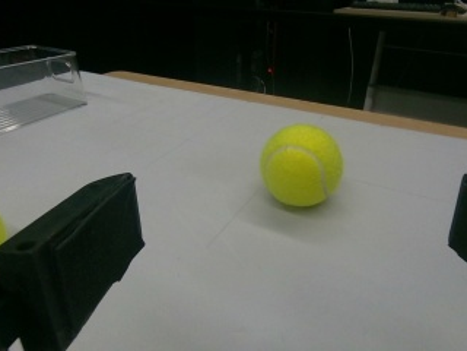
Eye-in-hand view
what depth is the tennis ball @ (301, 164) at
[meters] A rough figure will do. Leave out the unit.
0.23
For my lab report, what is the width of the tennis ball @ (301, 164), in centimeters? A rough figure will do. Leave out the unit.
6
